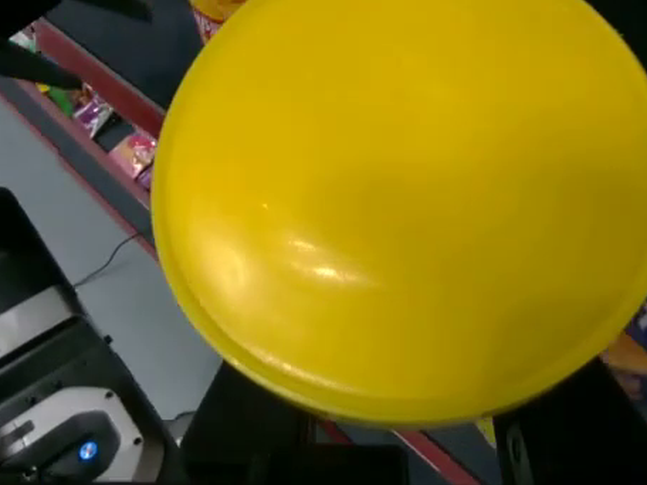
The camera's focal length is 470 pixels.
| lens-to-pixel <27, 265> distance | 0.57 metres. |
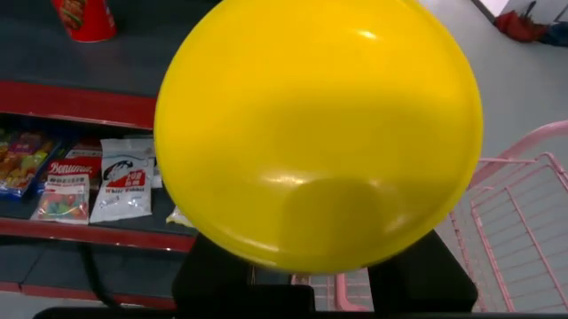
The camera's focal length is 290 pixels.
| lens-to-pixel <61, 175> distance | 0.70 metres. |
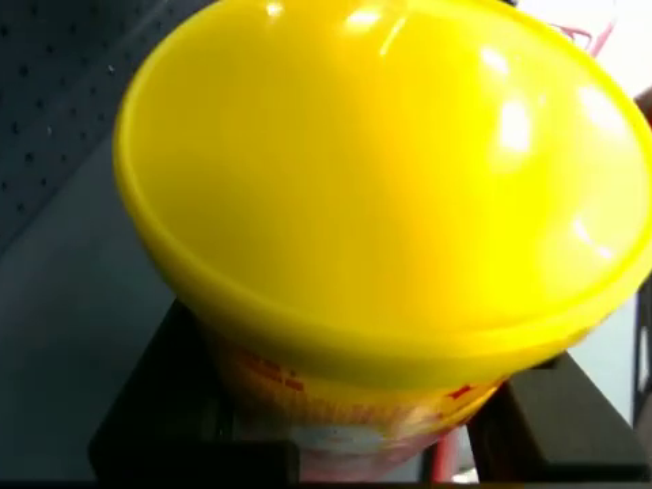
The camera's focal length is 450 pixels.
| lens-to-pixel <120, 336> distance | 0.26 metres. |
